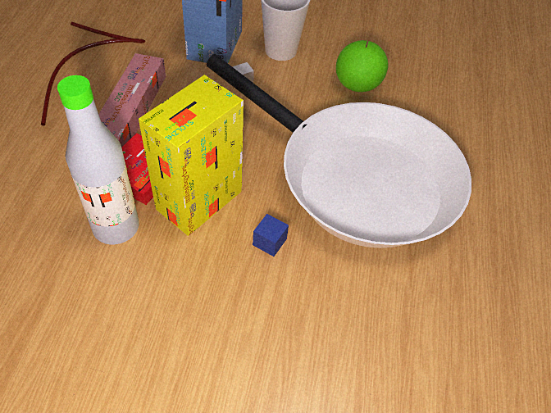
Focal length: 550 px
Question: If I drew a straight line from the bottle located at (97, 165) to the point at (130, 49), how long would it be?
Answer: Around 40.7 cm.

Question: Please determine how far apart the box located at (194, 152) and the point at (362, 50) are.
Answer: Around 35.8 cm.

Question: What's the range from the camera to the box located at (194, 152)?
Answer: Around 58.9 cm.

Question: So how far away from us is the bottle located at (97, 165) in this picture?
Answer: Around 56.2 cm.

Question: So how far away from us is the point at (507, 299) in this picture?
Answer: Around 66.7 cm.

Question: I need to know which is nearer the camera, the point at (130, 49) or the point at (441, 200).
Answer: The point at (441, 200).

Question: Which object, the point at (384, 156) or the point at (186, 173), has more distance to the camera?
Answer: The point at (384, 156).

